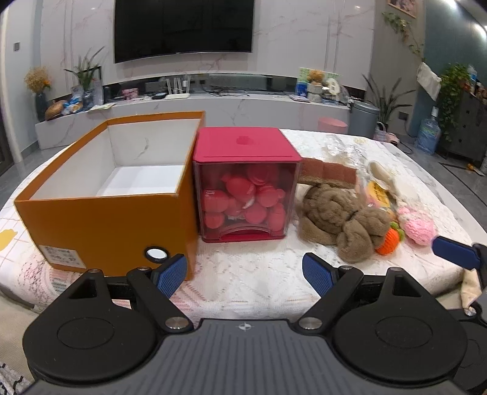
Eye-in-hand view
Q: Sweeping your eyes across from the right edge, would the orange knitted ball be seen after or before the midpoint?
A: before
Q: In which direction, left or right, would the orange knitted ball travel across the frame if it were taken away from the middle?
A: right
